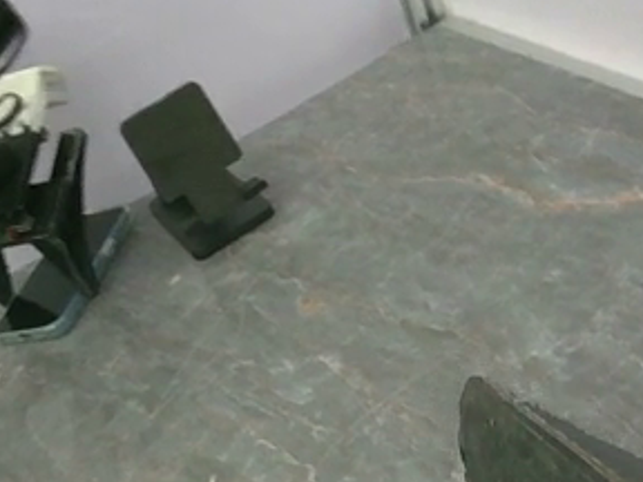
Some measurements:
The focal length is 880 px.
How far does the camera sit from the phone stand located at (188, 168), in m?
About 0.624 m
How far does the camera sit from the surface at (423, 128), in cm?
About 68.2 cm
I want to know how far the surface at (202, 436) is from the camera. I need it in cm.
About 49.4 cm
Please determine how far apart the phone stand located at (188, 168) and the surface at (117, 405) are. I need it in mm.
About 180 mm
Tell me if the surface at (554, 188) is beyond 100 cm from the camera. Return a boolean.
False
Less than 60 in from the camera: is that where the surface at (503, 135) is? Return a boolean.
True
